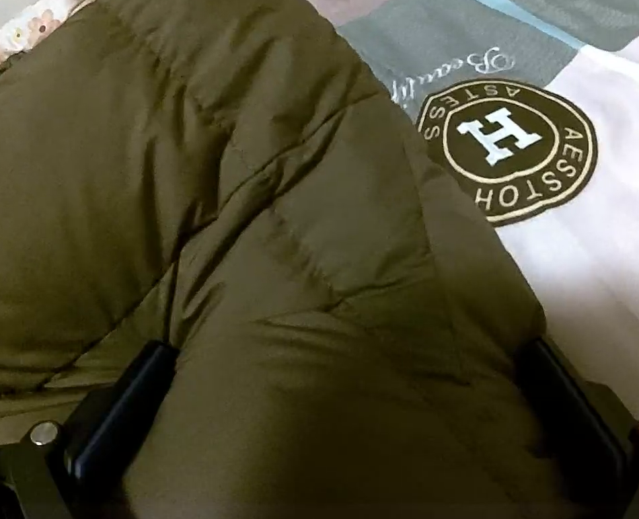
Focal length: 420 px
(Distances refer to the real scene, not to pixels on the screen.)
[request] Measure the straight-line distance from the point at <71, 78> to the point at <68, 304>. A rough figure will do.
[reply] 7 centimetres
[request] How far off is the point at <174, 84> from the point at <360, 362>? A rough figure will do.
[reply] Looks like 9 centimetres.
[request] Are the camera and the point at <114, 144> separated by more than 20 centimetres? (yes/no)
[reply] No.
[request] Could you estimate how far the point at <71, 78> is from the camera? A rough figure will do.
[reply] Roughly 11 centimetres.
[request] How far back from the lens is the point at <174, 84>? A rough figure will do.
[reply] Roughly 11 centimetres.
